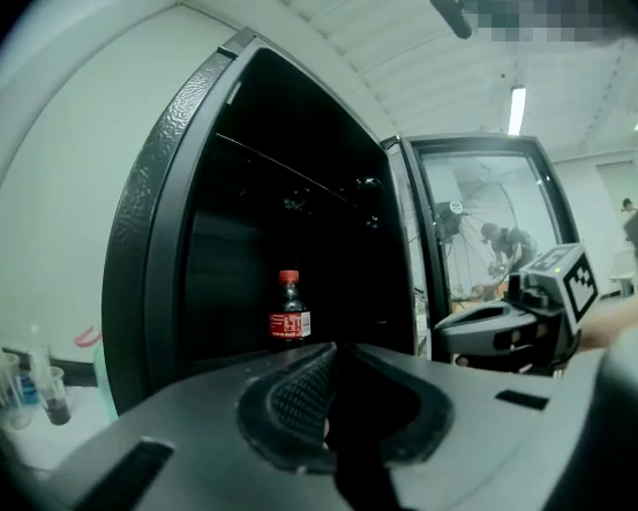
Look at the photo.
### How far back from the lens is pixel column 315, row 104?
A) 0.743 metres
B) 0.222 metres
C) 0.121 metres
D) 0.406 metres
B

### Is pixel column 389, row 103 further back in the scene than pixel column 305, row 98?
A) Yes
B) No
A

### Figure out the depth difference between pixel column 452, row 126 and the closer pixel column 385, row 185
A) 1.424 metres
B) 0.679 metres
A

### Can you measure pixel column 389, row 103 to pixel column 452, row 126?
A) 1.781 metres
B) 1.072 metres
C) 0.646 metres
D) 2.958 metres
B

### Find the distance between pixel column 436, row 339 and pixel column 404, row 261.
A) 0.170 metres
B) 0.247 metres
A

